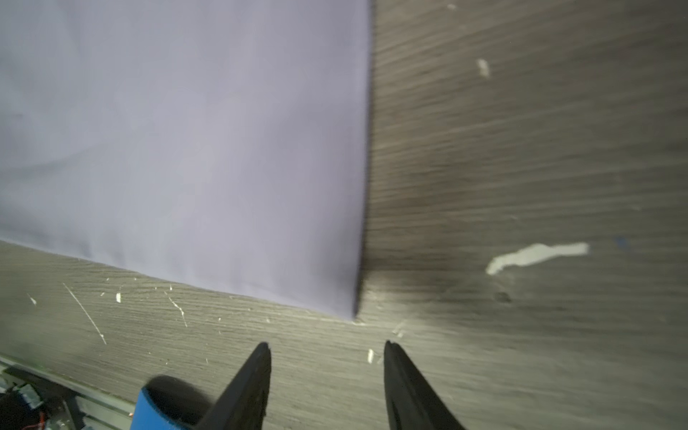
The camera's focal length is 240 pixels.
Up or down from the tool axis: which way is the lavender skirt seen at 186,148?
The gripper should go up.
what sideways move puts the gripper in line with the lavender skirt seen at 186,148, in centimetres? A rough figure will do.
Approximately 8 centimetres left.
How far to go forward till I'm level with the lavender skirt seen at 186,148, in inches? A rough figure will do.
Approx. 3 inches.
